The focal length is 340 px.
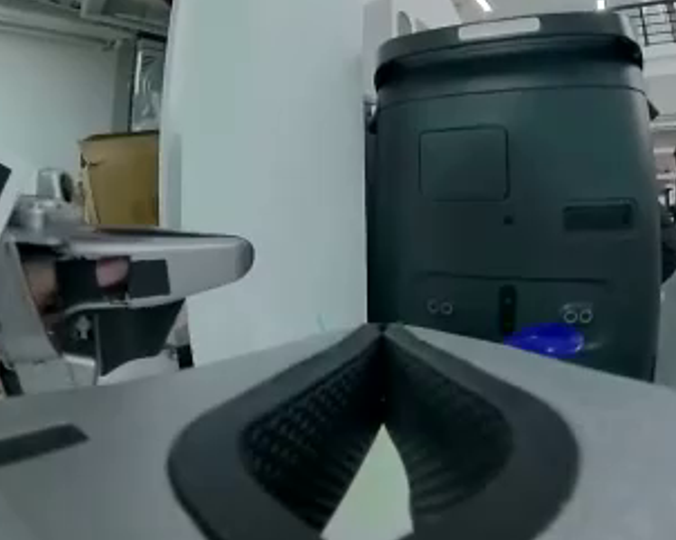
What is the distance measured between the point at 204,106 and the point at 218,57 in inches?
3.10

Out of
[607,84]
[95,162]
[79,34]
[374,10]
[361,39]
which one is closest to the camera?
[607,84]

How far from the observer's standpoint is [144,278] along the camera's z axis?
0.16m

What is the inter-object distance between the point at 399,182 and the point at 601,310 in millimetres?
418

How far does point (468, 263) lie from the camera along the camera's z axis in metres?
0.56

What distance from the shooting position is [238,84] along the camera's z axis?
1.307 feet

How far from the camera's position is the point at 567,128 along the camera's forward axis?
43.0cm

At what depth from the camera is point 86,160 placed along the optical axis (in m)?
1.24

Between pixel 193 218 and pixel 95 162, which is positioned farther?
pixel 95 162

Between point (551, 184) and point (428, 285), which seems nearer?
point (551, 184)

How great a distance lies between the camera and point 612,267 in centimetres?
45.5

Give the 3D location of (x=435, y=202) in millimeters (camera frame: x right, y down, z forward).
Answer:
(170, -113, 567)

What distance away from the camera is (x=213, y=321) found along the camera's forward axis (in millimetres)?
556

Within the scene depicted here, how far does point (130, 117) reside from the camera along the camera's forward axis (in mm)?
1792

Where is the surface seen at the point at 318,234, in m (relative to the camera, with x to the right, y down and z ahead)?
(-0.030, -0.054, 0.521)

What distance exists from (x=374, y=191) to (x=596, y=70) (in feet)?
1.52

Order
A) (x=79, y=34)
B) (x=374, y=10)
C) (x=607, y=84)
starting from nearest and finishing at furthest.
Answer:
(x=607, y=84), (x=374, y=10), (x=79, y=34)

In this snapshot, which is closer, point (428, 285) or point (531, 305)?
point (531, 305)

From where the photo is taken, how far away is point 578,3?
3762 mm

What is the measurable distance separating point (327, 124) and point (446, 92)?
222mm

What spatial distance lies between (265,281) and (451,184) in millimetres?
340

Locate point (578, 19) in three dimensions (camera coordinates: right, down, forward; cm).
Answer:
(35.9, -34.9, 32.6)

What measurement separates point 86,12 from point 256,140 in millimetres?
3581
